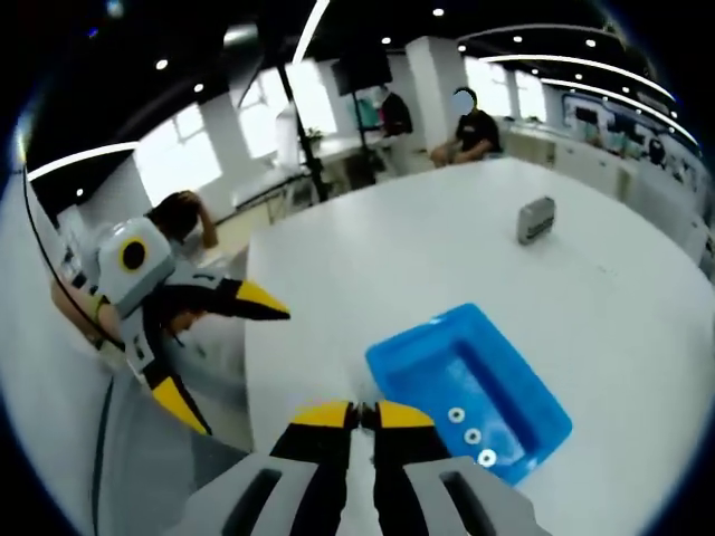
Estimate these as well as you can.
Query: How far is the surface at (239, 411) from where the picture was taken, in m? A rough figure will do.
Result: 0.25m.
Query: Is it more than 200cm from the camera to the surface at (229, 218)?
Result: Yes.
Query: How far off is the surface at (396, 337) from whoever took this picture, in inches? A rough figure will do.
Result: 9in.
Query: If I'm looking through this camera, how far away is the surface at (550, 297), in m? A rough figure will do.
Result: 0.26m.
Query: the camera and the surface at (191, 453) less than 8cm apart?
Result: No.
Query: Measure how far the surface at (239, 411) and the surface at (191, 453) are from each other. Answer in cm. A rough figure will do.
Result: 9cm.
